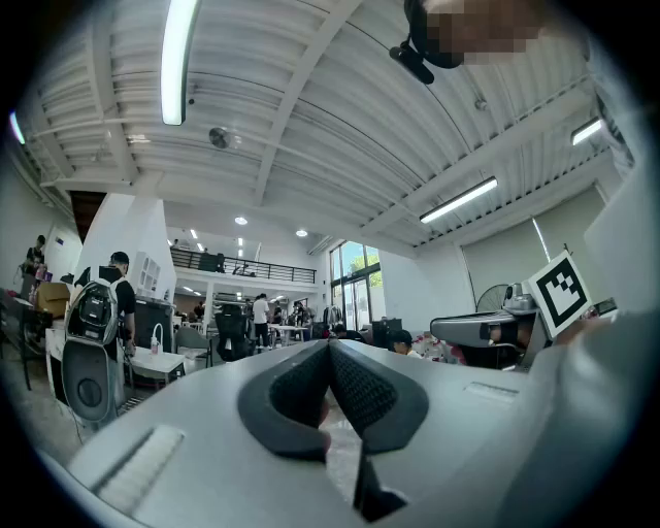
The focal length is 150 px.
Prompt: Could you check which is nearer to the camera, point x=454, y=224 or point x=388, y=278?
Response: Point x=454, y=224.

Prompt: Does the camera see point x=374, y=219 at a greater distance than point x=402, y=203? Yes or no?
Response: Yes.

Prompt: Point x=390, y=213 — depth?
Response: 7.4 feet.

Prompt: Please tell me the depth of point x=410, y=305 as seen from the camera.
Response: 12.2 feet.

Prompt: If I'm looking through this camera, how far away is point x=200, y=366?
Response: 6.4 feet.

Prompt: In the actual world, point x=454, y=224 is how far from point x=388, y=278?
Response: 7.8 feet.

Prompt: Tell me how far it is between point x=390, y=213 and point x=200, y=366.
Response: 13.6 feet.

